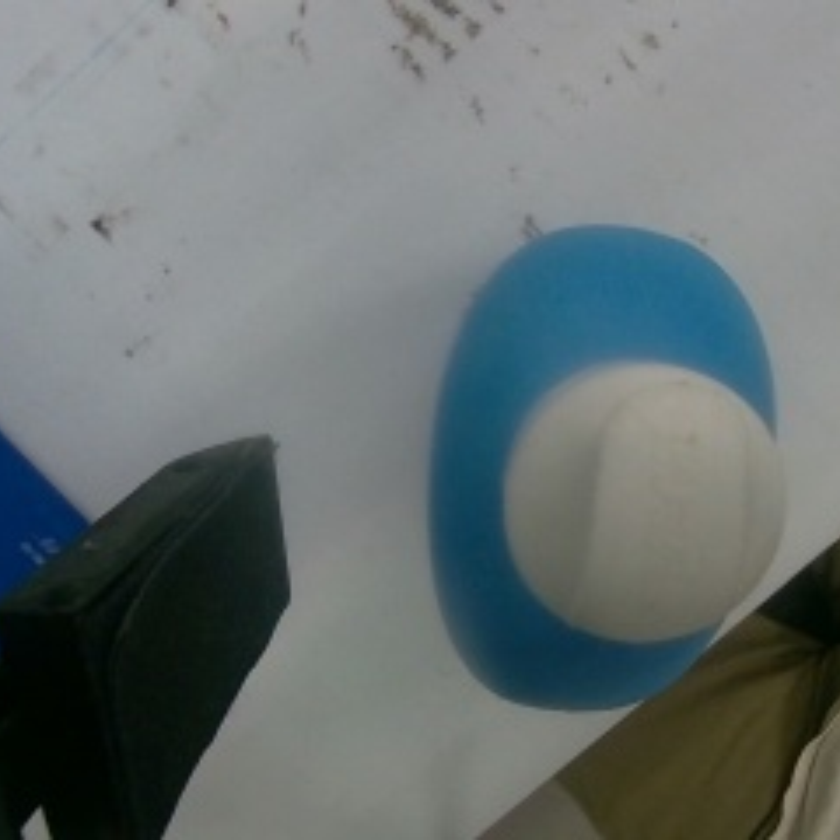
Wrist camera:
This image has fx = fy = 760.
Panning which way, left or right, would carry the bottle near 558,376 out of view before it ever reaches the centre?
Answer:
left
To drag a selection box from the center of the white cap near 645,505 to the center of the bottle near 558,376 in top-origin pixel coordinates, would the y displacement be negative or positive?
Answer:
negative
